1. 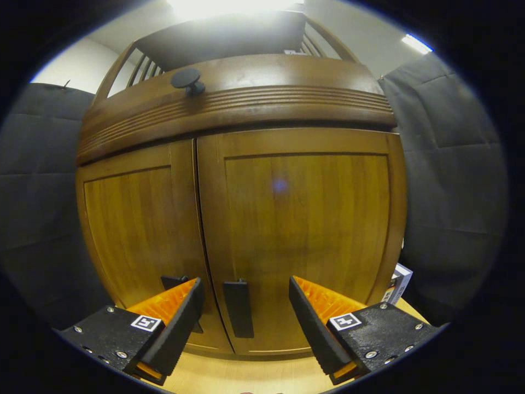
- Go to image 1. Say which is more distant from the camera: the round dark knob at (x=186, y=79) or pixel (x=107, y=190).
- pixel (x=107, y=190)
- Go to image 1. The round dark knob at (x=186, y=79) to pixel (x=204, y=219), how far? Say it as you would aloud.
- twenty centimetres
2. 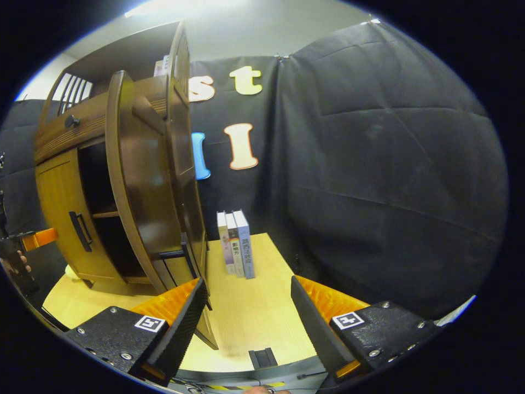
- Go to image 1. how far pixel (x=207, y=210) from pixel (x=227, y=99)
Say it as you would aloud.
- sixteen centimetres
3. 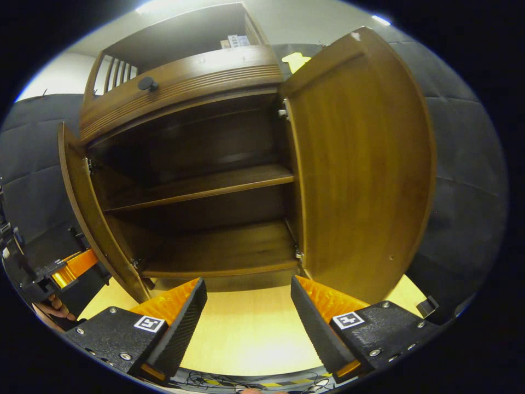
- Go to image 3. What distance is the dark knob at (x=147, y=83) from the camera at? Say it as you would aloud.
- twenty-two centimetres
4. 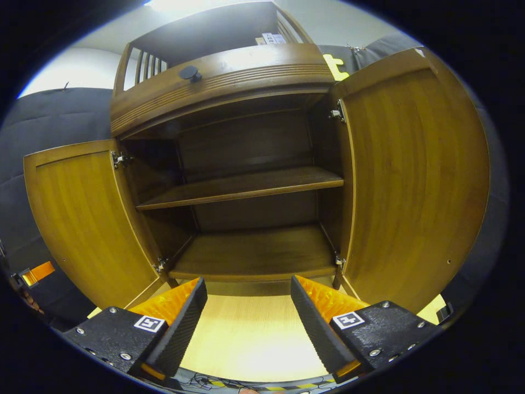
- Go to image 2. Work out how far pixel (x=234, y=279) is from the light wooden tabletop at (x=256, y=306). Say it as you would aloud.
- seventeen centimetres
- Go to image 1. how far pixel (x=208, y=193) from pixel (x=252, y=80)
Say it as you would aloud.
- eighteen centimetres
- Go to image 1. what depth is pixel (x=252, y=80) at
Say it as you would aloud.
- eighteen centimetres
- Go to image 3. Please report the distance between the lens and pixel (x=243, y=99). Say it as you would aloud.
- thirty-two centimetres
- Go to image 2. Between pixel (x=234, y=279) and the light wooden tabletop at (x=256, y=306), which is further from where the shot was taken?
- pixel (x=234, y=279)
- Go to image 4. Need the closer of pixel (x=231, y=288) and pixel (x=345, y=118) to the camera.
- pixel (x=345, y=118)
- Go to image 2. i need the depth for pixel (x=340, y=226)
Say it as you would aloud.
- sixty centimetres
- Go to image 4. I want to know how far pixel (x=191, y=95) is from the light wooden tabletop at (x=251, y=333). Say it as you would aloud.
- sixty-five centimetres
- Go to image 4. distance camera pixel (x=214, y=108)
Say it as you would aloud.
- thirty-one centimetres
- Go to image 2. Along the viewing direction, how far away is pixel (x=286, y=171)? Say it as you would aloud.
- ninety-seven centimetres
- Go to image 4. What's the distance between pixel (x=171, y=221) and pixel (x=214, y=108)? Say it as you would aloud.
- forty-four centimetres
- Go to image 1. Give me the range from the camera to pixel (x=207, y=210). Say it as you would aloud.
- twenty centimetres
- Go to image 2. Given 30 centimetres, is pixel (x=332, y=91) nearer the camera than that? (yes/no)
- no
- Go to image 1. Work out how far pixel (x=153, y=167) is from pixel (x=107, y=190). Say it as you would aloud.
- eleven centimetres
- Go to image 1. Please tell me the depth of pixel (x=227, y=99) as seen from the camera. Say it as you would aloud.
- eighteen centimetres
